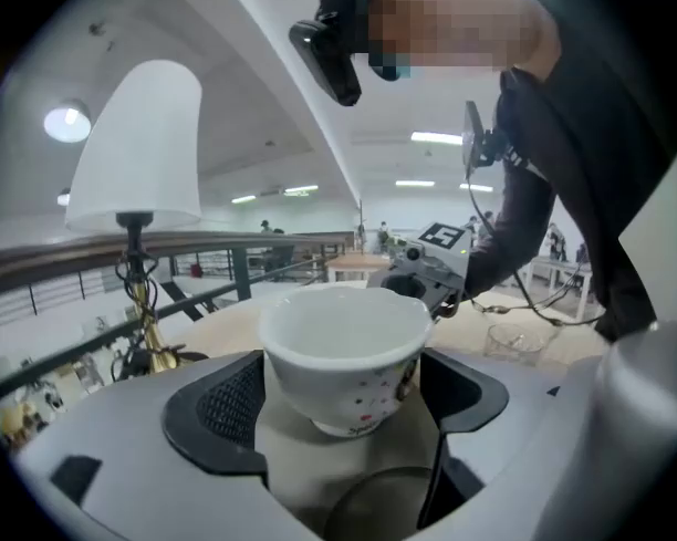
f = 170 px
> How much distance separates the camera from the spot at <464, 270>?
The spot at <464, 270> sits about 0.170 meters away.
> How much farther from the viewer is the spot at <401, 266> than the spot at <447, 271>?
By about 0.039 meters.
> Find the depth of the spot at <389, 272>.
0.211 meters, roughly.
> What's the spatial distance between the spot at <476, 277> and the spot at <447, 271>?
About 0.116 meters, straight-line.
> The spot at <452, 242> and the spot at <476, 277>: which one is nearer to the camera?
Should be the spot at <452, 242>.
> What is the distance between the camera and the spot at <385, 283>?
About 0.199 meters.
> Kindly provide the distance between the spot at <452, 242> and the spot at <385, 283>.
About 0.102 meters.
